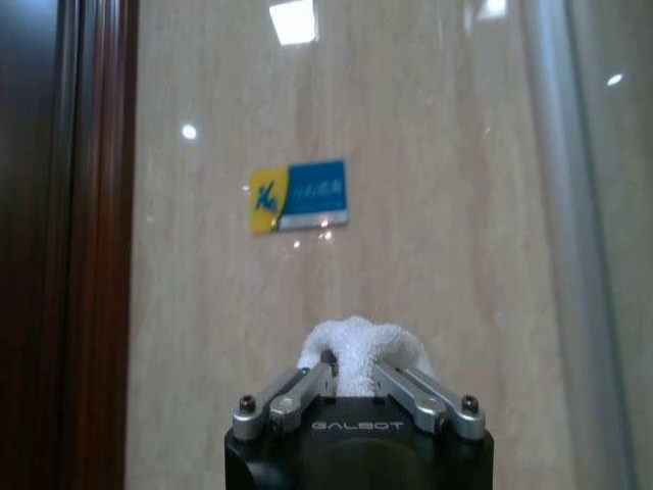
- Please determine whether the white wad @ x=357, y=351 is closer to the camera than the spot at pixel x=288, y=251.
- yes
- Give me the depth of the spot at pixel x=234, y=316. A rough figure will do.
- 403 mm from the camera.
- The spot at pixel x=234, y=316 to the white wad @ x=357, y=351, how far? A rough figure will do.
- 262 mm or so.
- How far away does the spot at pixel x=183, y=307 sit from the point where this was shot? A rough figure will do.
- The camera is 412 mm from the spot at pixel x=183, y=307.
- How much distance separates the camera from the spot at pixel x=217, y=136? A rough figure will do.
- It's about 438 mm away.
